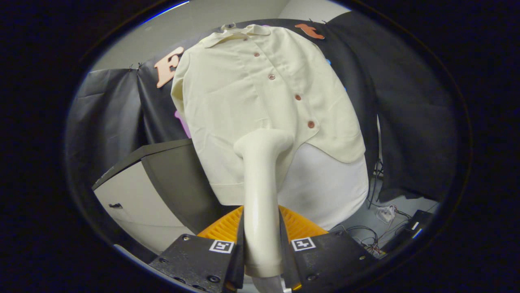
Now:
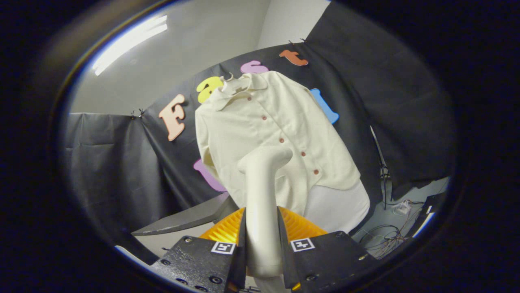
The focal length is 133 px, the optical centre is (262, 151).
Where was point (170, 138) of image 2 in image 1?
[158, 85]
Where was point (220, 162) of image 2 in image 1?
[190, 93]
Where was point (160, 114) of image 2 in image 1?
[156, 64]
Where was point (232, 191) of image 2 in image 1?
[193, 130]
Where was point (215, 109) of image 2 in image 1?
[205, 47]
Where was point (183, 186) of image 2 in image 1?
[158, 139]
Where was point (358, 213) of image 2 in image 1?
[352, 202]
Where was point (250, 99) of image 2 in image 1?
[246, 40]
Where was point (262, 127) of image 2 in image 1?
[251, 62]
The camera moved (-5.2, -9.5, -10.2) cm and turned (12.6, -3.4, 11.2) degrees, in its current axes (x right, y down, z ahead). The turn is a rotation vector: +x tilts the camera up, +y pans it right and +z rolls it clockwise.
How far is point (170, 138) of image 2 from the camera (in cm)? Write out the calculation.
In image 1: (158, 85)
Lens distortion: too large to triangulate
Depth ≈ 76.1 cm
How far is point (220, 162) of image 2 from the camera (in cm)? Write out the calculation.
In image 1: (190, 93)
Lens distortion: too large to triangulate
Depth ≈ 39.8 cm
